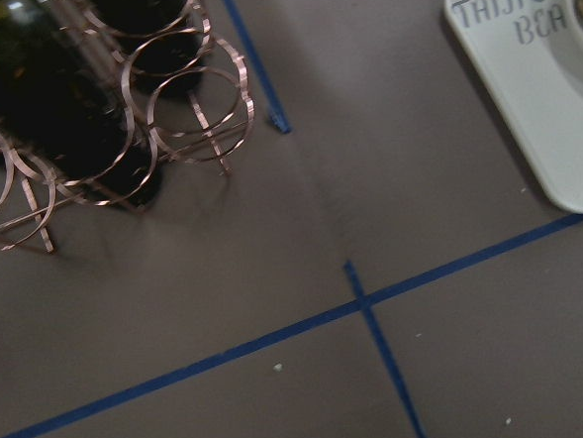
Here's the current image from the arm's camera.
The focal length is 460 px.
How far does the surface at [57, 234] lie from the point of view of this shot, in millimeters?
The surface at [57, 234] sits about 414 millimeters away.

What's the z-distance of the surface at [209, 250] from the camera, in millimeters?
The depth is 415 millimeters.

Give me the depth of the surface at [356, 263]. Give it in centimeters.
Roughly 41.7 centimeters from the viewpoint.

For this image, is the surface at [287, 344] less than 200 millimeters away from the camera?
no

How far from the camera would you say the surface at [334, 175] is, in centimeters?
The depth is 43.3 centimeters.

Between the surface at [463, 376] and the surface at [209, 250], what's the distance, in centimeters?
Roughly 24.9 centimeters.

